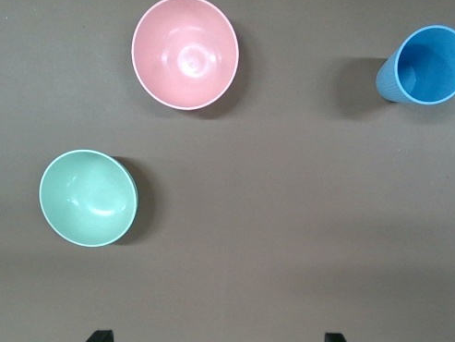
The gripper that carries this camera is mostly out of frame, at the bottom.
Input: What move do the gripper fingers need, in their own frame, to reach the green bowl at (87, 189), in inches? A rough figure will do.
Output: 9 inches left / 2 inches up / 15 inches forward
